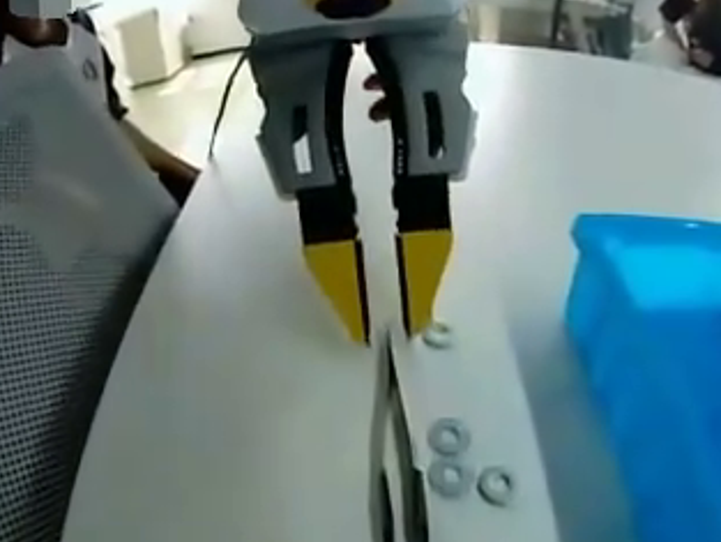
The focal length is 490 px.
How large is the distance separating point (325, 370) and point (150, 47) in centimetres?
414.4

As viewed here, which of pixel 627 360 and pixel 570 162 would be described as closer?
pixel 627 360

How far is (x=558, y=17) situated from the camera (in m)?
1.854

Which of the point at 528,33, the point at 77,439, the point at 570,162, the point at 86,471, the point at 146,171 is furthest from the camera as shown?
the point at 528,33

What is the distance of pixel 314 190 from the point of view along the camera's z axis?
18.9 centimetres

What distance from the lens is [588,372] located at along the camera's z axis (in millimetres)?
185

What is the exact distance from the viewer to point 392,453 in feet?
0.553

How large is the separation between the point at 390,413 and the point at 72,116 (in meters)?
0.260

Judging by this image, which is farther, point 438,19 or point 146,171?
point 146,171

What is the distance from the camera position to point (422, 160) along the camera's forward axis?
18.5 centimetres

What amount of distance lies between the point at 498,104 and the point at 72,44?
0.691m

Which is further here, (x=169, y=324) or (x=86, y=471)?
(x=169, y=324)

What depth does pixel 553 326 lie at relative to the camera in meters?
0.215

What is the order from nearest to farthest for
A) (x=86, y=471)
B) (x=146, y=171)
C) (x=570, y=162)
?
(x=86, y=471) < (x=146, y=171) < (x=570, y=162)

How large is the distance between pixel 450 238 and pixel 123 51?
13.639ft

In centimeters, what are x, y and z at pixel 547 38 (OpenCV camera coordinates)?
(91.0, -123.6, 217.7)

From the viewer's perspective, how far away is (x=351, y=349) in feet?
0.693

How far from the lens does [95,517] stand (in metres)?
0.150

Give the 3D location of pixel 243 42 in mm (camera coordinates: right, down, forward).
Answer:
(-1093, -2120, 4050)

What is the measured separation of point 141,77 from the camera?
3600mm

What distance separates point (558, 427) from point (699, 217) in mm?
235

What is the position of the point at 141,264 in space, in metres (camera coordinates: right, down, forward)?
(-0.142, -0.009, 0.295)

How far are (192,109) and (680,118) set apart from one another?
2.960 metres
